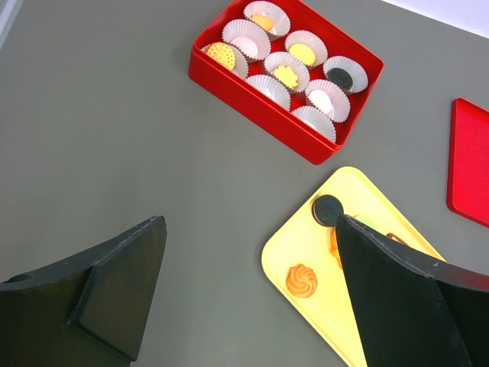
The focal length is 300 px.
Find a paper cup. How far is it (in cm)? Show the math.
Pixel: (272, 88)
Edge pixels: (253, 75), (289, 100)
Span in pixels = sqrt((289 - 253)^2 + (100 - 75)^2) = 44 px
Real span: about 6.6 cm
Depth = focal length * real span / span in pixels = 300 * 6.6 / 44 = 45.0 cm
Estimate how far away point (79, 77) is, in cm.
39.7
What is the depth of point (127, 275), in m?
0.106
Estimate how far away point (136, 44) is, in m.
0.436
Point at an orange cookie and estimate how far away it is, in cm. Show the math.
Pixel: (219, 51)
Edge pixels: (210, 45), (236, 62)
Span in pixels = sqrt((236 - 210)^2 + (62 - 45)^2) = 31 px
Real span: about 4.4 cm
Depth = focal length * real span / span in pixels = 300 * 4.4 / 31 = 42.6 cm
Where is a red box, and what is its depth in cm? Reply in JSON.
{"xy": [226, 86], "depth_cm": 41.2}
